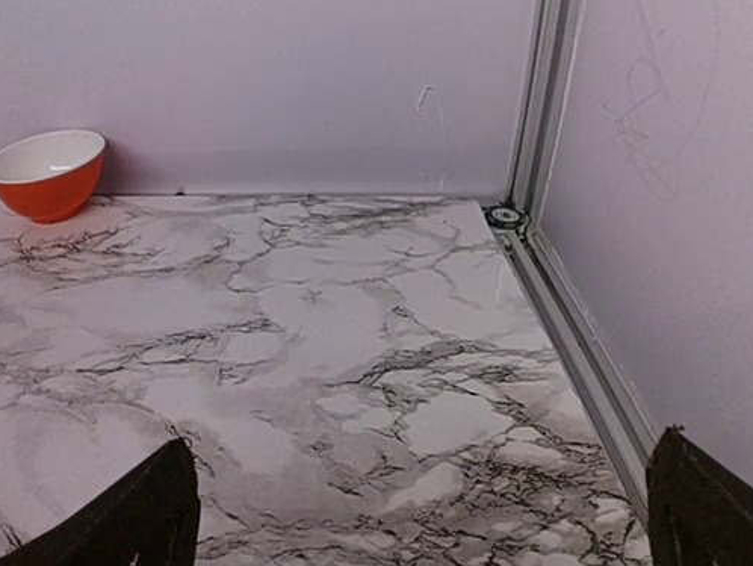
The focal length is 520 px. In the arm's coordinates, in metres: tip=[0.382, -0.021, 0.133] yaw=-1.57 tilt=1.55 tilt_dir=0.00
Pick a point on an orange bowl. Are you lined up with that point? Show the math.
Orange bowl: pixel (56, 194)
Going straight down, the gripper lands: below the image
Error right in the image ~ -0.287 m
Error up in the image ~ 0.264 m
Image right, in the arm's axes = (cos(yaw), sin(yaw)) = (cos(-1.57), sin(-1.57)) = (0.001, -1.000)
Image up, in the arm's axes = (-sin(yaw), cos(yaw)) = (1.000, 0.001)
Move = error right * image right + error up * image up = -0.287 * (0.001, -1.000) + 0.264 * (1.000, 0.001) = (0.264, 0.287) m
New position = tip + move = (0.382, -0.021) + (0.264, 0.287) = (0.646, 0.266) m
Length of the move = sqrt(0.264**2 + 0.287**2) = 0.390 m
Lined up (within 0.02 m)? 0.390 >= 0.02, so no
